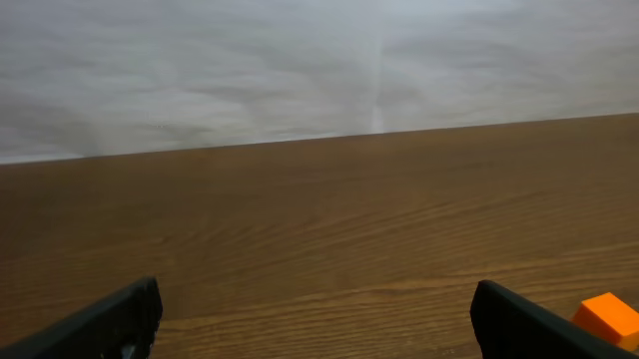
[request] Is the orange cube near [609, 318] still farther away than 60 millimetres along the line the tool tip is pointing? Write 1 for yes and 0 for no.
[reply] 1
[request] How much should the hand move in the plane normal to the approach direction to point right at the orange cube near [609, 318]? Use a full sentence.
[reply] To center the orange cube near [609, 318] on the tool axis, the gripper moves 19.5 centimetres to the right and 10.3 centimetres down.
